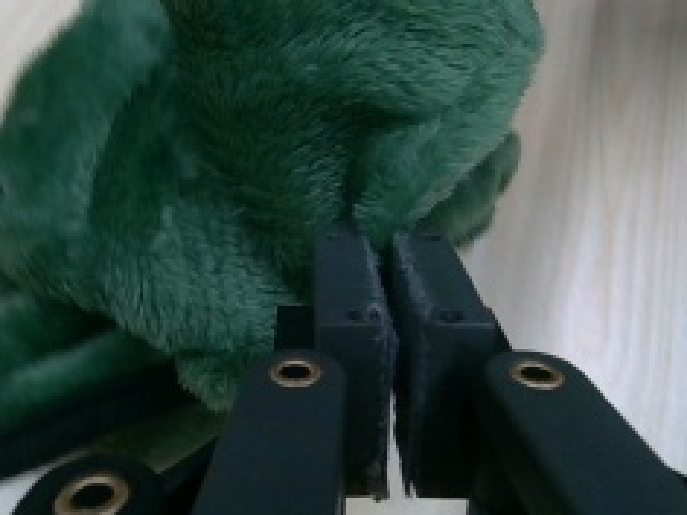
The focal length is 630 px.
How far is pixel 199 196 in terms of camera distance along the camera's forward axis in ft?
0.418

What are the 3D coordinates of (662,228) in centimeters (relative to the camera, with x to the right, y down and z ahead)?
(10.6, -1.0, 21.3)

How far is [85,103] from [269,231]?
0.156ft

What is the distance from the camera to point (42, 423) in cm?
13.6

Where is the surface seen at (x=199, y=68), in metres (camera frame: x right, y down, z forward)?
(-0.027, -0.036, 0.116)

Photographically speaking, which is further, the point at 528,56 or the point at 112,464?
the point at 528,56

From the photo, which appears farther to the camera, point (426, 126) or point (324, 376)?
point (426, 126)

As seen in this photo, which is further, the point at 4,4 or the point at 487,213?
the point at 4,4

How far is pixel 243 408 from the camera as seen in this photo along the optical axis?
66 millimetres

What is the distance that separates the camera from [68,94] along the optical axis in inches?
5.10

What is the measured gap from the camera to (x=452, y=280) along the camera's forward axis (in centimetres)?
8.9

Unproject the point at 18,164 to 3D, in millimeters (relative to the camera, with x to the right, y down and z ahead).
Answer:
(-67, -19, 126)

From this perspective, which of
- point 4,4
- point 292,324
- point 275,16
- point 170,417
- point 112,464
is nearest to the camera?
point 112,464

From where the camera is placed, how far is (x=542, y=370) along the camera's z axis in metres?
0.075

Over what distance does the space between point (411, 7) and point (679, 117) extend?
0.573 ft

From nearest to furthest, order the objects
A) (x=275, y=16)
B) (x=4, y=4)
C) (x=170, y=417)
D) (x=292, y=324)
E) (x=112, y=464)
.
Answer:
(x=112, y=464)
(x=292, y=324)
(x=275, y=16)
(x=170, y=417)
(x=4, y=4)

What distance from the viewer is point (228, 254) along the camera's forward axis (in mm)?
128

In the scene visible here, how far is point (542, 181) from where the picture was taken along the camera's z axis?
0.219 metres

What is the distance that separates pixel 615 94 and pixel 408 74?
163 mm

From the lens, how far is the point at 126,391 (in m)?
0.136

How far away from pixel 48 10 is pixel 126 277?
169 millimetres

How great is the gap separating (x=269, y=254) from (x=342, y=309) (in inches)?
1.72

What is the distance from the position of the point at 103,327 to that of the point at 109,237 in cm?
2.2
